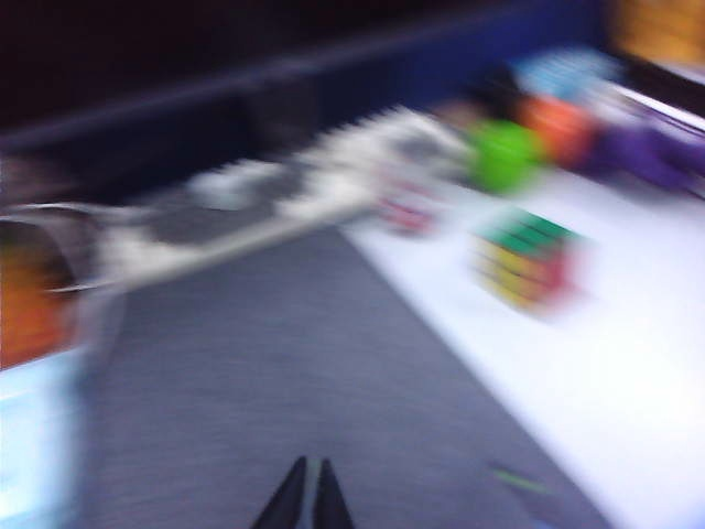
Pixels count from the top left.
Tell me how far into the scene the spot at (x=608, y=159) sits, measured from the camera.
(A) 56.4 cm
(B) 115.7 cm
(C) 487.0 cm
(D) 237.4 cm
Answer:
A
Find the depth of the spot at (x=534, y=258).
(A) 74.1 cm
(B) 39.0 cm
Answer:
B
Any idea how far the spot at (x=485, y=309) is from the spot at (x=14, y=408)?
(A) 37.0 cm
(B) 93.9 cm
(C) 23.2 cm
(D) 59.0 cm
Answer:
A
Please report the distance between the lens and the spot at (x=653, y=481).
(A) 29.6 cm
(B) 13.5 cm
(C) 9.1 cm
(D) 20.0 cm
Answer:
A
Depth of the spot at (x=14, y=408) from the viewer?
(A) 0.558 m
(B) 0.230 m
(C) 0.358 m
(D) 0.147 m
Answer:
C
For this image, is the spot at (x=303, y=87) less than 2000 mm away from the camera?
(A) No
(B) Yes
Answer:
B
